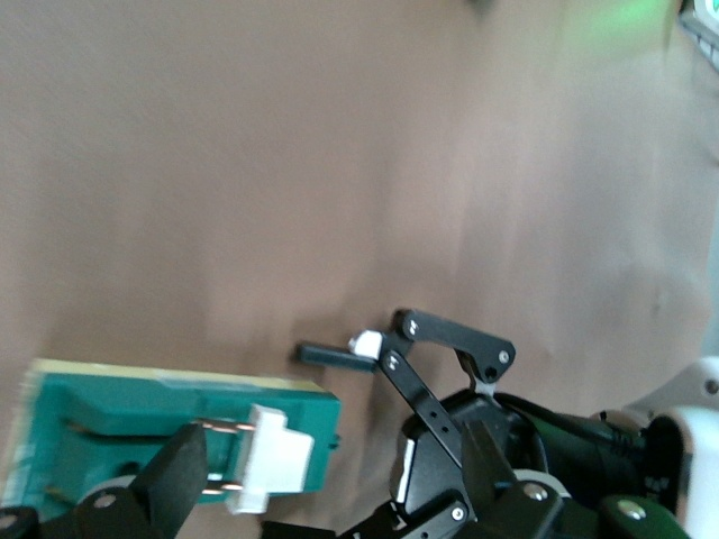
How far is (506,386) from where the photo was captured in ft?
1.070

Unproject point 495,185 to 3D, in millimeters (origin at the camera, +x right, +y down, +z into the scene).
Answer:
(92, -58, 297)

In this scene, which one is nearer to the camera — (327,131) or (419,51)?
(327,131)

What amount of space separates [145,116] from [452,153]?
0.570 ft

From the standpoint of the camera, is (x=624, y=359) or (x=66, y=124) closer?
(x=66, y=124)

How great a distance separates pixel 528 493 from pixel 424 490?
4.53 inches

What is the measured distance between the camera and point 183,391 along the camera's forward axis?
165mm

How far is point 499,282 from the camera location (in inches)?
12.19

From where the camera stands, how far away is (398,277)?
0.838ft

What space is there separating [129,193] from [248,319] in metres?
0.074

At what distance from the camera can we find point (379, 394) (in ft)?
0.841

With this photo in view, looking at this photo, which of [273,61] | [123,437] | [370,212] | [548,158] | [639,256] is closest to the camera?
[123,437]

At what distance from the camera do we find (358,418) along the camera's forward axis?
24.9 centimetres

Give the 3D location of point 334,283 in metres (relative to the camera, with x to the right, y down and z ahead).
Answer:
(-0.015, 0.006, 0.231)

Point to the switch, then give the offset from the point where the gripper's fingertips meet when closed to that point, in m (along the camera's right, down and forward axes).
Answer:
(136, 431), offset (-0.061, -0.008, -0.026)

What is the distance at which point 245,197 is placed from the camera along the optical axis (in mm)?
198

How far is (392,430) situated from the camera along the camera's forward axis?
0.870 feet

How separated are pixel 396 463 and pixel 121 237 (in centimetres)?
16.4
